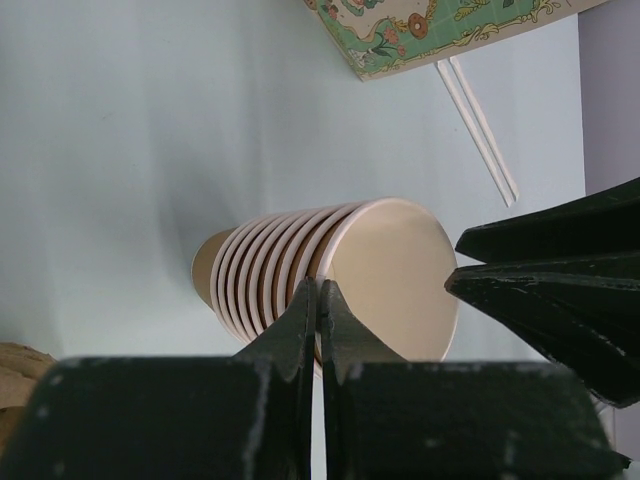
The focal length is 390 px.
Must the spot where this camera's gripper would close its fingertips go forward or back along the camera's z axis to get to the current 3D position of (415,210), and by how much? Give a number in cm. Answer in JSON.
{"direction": "forward", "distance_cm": 3.1}

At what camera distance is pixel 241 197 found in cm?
33.6

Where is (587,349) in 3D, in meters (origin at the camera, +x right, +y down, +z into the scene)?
(0.109, 0.044, 0.159)

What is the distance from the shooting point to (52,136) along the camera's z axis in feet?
0.850

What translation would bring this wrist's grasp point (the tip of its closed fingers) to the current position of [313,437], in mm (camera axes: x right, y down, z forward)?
(0, 26, -62)

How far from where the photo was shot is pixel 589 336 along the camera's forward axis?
0.506 ft

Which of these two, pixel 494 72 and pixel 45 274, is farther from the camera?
pixel 494 72

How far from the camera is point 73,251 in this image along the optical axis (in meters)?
0.266

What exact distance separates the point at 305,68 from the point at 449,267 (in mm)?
264

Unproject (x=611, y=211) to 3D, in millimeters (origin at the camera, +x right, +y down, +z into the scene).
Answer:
(117, -13, 157)

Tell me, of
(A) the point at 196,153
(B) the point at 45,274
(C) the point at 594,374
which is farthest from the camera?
(A) the point at 196,153

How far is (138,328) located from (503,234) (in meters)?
0.256

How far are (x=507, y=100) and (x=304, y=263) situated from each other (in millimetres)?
544

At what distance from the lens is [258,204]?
1.133 ft

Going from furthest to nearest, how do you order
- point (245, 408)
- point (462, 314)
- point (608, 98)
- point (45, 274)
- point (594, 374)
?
point (608, 98)
point (462, 314)
point (45, 274)
point (594, 374)
point (245, 408)

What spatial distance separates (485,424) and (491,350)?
58.6 cm

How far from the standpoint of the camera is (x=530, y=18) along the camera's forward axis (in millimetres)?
219

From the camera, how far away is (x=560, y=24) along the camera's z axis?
0.662m

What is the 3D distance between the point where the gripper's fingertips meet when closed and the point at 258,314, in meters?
0.051

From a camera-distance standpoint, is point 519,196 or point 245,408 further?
point 519,196

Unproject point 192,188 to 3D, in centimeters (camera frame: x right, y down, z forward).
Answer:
(-10.5, -4.4, 31.2)

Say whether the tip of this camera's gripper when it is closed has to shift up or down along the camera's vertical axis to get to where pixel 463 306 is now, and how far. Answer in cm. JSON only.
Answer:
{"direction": "down", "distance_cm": 6.6}

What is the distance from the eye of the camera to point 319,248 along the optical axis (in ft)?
0.519

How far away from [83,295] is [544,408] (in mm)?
303

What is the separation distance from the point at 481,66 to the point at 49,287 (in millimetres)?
556

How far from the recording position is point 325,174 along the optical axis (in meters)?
0.386

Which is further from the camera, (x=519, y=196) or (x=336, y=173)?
(x=519, y=196)
